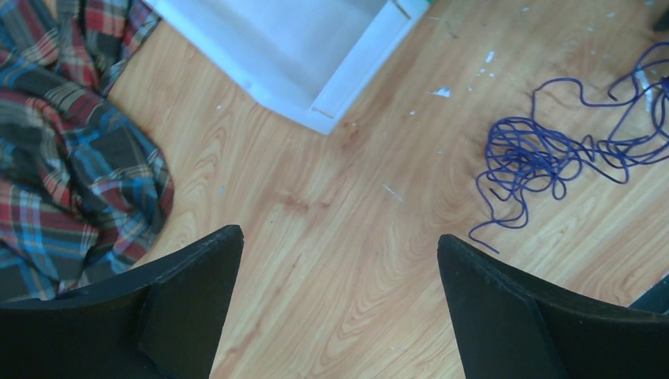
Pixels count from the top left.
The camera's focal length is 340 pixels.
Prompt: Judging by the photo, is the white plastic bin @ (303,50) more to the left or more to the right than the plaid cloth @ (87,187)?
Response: Right

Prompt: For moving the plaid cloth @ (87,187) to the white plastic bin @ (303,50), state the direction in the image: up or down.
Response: Up

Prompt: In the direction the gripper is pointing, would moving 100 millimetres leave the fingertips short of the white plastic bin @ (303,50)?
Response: Yes

